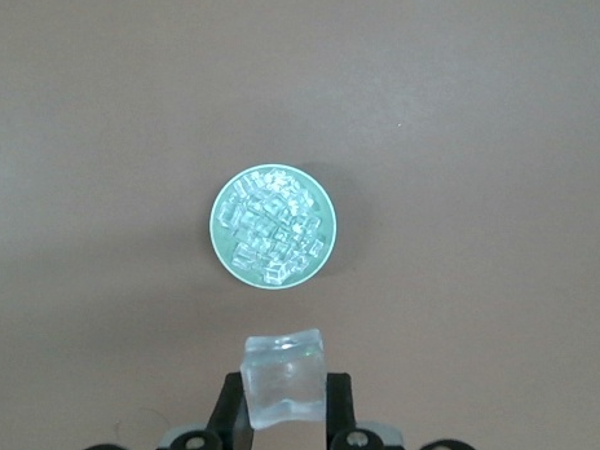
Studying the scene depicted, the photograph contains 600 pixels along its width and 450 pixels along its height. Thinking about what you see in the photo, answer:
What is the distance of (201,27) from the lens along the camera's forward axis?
1.830 ft

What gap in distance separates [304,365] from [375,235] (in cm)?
44.0

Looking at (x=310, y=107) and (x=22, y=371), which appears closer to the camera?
(x=310, y=107)

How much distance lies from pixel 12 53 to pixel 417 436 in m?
0.656

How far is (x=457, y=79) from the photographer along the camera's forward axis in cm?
55.8

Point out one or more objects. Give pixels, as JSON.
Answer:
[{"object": "clear ice cube", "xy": [285, 379]}]

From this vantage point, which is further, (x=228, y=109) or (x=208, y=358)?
(x=208, y=358)

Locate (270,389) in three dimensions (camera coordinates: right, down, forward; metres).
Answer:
(-0.009, 0.050, 0.153)

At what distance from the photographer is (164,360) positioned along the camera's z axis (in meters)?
0.613

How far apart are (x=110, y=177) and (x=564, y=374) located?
59.5 cm

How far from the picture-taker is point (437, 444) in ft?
0.363

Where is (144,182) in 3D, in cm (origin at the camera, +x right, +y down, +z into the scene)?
(-17.9, -4.9, 58.4)

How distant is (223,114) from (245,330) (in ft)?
0.837

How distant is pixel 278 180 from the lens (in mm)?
543

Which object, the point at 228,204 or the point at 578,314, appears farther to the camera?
the point at 578,314

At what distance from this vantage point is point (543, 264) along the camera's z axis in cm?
58.5

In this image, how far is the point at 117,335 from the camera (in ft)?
2.001

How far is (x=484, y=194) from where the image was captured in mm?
576
